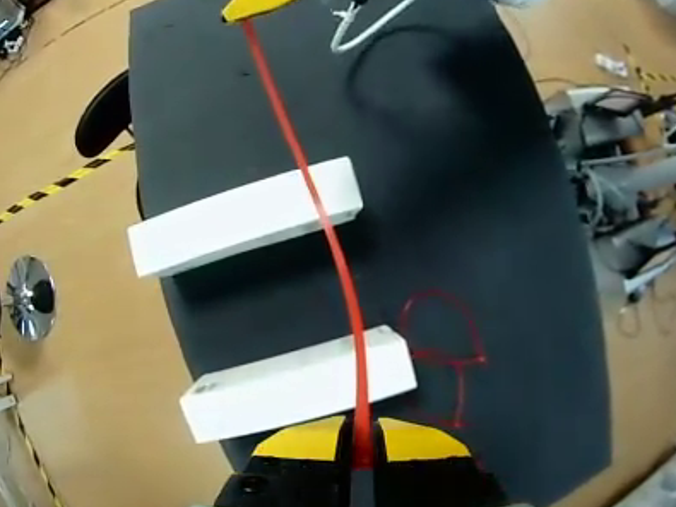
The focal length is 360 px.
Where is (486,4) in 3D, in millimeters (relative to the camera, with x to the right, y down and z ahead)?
(279, -496, 545)

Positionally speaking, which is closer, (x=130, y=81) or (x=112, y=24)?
(x=130, y=81)

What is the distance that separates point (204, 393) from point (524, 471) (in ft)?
1.83

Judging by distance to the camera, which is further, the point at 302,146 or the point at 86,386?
the point at 86,386

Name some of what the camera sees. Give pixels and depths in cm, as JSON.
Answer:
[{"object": "table", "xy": [498, 148], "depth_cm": 53.1}]

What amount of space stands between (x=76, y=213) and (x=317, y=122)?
4.218 feet

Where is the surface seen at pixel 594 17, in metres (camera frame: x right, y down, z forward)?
(1.515, -1.470, 1.437)

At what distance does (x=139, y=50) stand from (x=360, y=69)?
15.71 inches

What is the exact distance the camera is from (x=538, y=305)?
1.713ft

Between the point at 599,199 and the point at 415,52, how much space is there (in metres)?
0.90

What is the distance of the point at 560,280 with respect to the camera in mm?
526

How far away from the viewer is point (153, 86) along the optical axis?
50.3 centimetres

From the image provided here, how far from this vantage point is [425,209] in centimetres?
51.9

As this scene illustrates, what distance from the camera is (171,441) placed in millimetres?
1208

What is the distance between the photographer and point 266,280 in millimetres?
501

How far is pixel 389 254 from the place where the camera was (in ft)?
1.68

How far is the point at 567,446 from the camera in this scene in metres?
0.51
